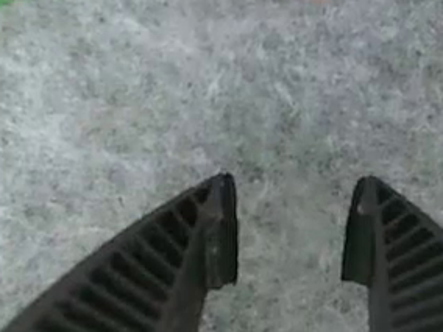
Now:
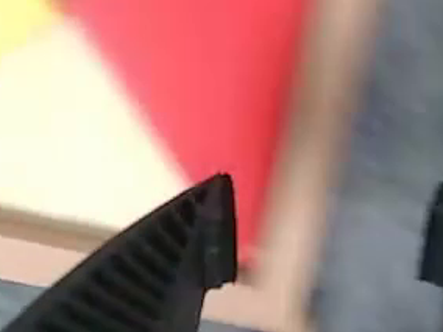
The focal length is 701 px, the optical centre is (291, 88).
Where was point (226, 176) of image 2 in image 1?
on the gripper
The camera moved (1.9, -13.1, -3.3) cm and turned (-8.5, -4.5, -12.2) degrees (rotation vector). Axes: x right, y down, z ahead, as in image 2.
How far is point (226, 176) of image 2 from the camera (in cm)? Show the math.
Match in image 1: it moves with the camera, so can't triangulate
Depth ≈ 12.3 cm
